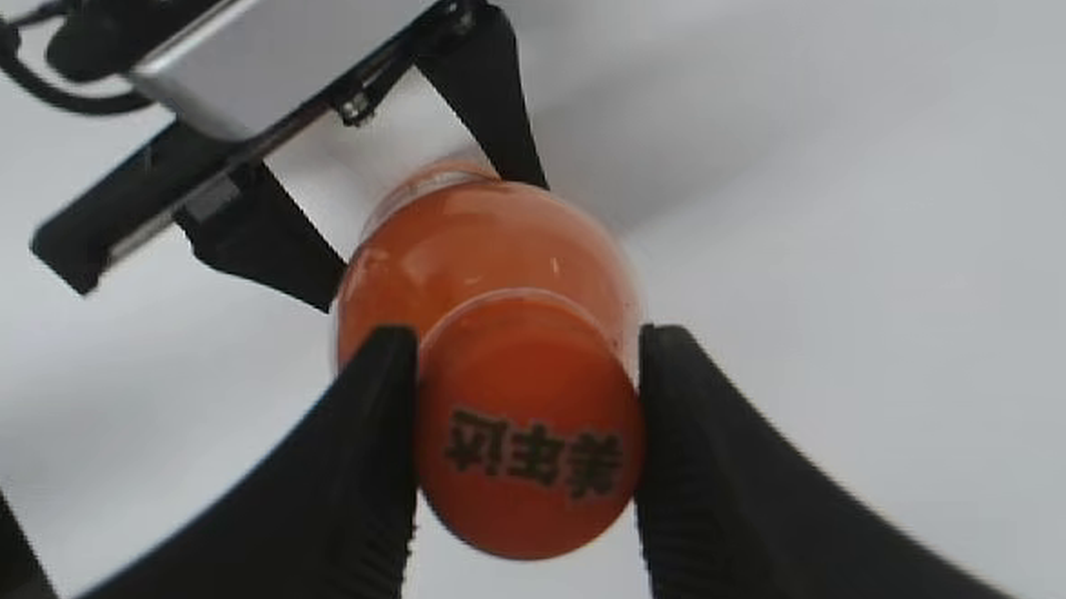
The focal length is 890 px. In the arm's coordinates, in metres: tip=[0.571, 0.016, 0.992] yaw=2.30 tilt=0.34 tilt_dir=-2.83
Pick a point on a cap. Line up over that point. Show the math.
Cap: at (531, 449)
Going straight down, the gripper lands at: (531, 397)
Offset right in the picture ≈ -0.003 m
Offset up in the picture ≈ 0.000 m
Picture right, in the arm's axes = (cos(yaw), sin(yaw)) = (cos(2.30), sin(2.30)) = (-0.666, 0.746)
Picture up, in the arm's axes = (-sin(yaw), cos(yaw)) = (-0.746, -0.666)
Move = offset right · picture right + offset up · picture up = -0.003 · (-0.666, 0.746) + 0.000 · (-0.746, -0.666) = (0.002, -0.002) m
Goal = tip + move = (0.571, 0.016) + (0.002, -0.002) = (0.573, 0.014) m
Distance to move = √(0.002² + (-0.002)²) = 0.003 m
Lined up already (within 0.02 m)? 0.003 < 0.02, so yes
